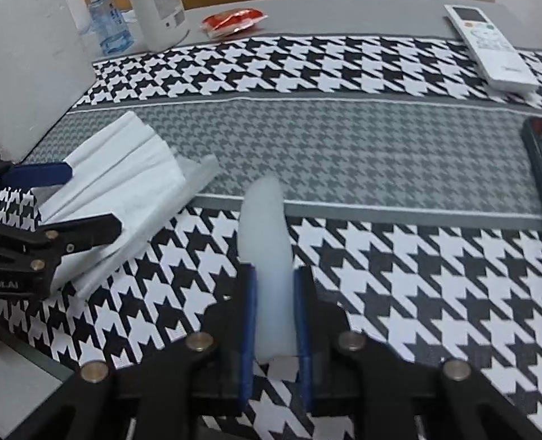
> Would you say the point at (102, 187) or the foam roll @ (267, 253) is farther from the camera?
The point at (102, 187)
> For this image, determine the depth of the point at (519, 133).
194 millimeters
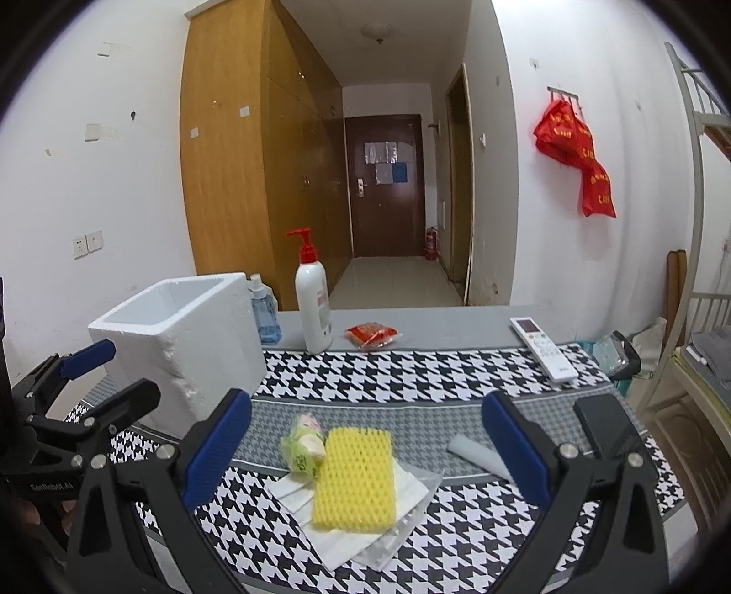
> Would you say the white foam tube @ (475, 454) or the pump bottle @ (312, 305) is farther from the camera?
The pump bottle
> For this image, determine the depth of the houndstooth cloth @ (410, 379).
382 millimeters
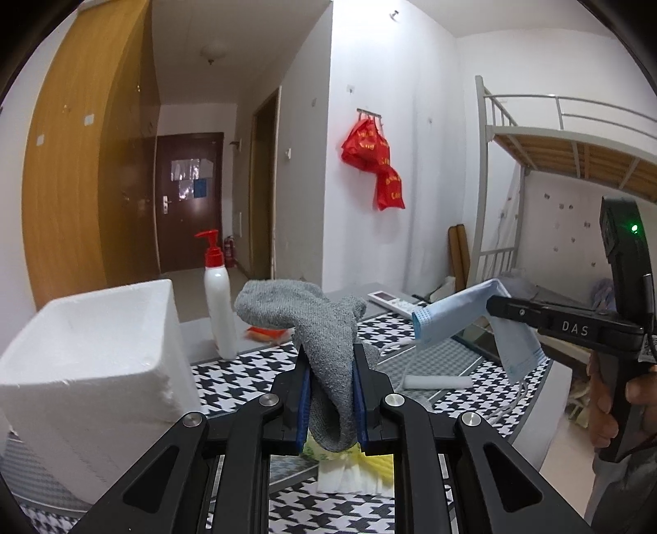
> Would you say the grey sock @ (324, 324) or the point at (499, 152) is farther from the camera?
The point at (499, 152)
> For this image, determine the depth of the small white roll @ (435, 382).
318 millimeters
